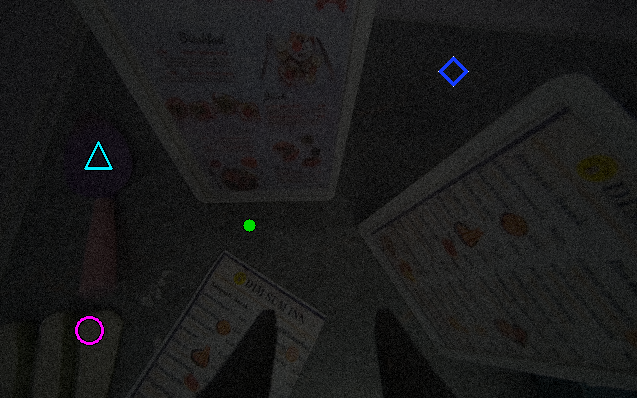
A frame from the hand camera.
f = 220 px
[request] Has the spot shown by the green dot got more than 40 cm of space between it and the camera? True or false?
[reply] false
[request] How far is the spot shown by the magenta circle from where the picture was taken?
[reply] 22 cm
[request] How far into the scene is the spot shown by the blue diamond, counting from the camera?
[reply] 39 cm
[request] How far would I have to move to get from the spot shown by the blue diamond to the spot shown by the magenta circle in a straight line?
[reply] 59 cm
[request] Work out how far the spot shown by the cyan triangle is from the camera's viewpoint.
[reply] 27 cm
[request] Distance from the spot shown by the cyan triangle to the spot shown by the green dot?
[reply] 20 cm
